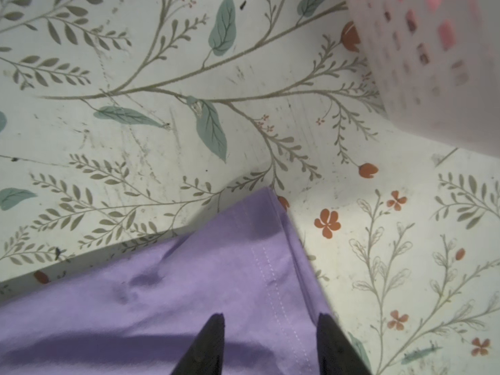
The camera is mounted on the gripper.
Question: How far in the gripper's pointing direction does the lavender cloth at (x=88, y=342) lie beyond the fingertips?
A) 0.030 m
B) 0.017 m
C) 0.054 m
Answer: A

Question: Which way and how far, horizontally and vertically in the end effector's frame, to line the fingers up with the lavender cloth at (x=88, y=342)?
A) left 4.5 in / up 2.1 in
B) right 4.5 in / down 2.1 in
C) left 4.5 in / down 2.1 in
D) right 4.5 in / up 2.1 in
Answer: C

